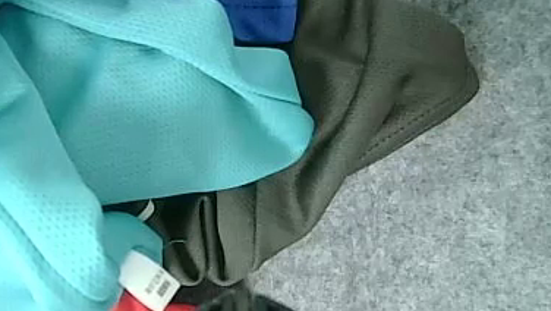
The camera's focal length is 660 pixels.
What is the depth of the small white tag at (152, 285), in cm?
15.7
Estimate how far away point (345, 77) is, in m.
0.204
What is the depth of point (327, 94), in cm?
20.6
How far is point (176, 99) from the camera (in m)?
0.163
